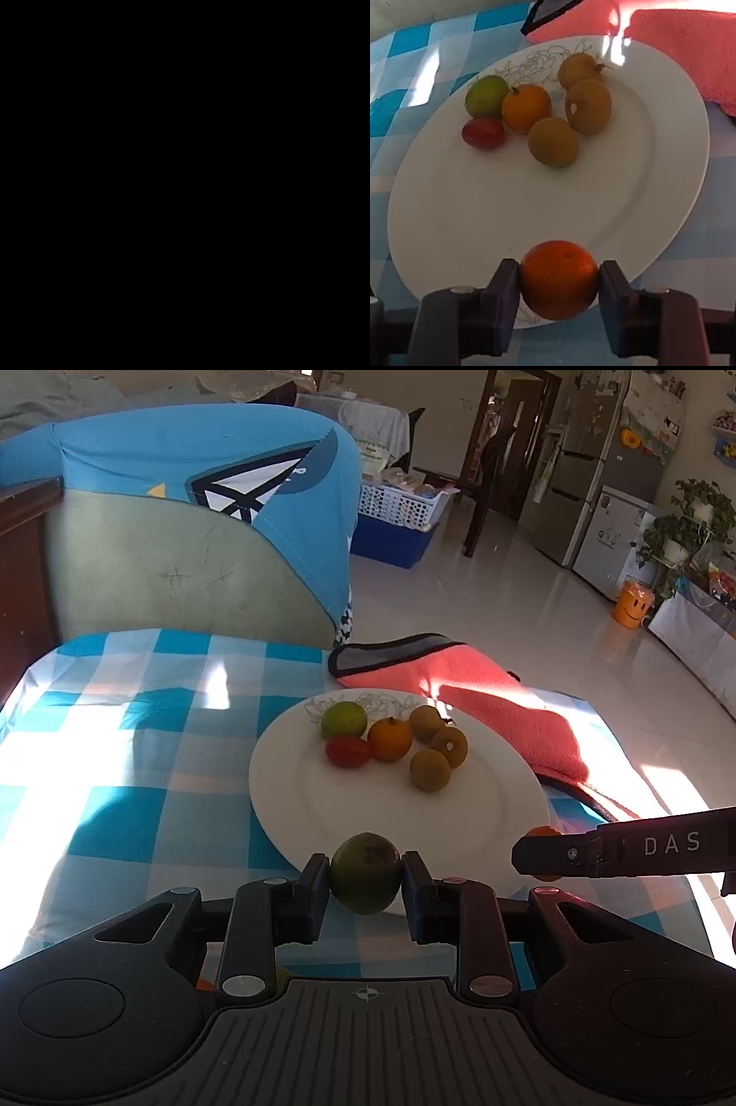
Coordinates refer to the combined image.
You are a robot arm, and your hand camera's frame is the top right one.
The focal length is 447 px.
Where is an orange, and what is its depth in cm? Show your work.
Position in the image: (559, 277)
Edge pixels: (558, 240), (558, 321)
Size in the image = 321 - 240 = 81 px
Actual size ≈ 2.4 cm
Distance = focal length · actual size / size in the image = 447 · 2.4 / 81 = 13.2 cm
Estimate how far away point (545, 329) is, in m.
0.204
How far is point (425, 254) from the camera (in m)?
0.249
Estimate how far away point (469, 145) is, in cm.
28.8
